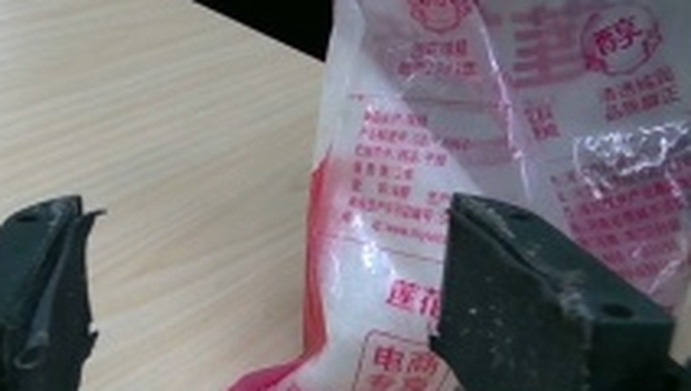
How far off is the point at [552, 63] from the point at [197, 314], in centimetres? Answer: approx. 14.0 cm
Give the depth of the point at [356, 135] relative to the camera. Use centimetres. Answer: approx. 22.2 cm
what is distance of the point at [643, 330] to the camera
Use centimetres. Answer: approx. 7.6 cm
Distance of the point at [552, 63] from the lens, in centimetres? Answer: approx. 22.2 cm
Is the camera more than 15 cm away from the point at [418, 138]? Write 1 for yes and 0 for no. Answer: 1
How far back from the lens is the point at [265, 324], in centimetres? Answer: approx. 25.2 cm
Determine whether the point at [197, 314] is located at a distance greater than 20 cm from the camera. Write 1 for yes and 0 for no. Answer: 1
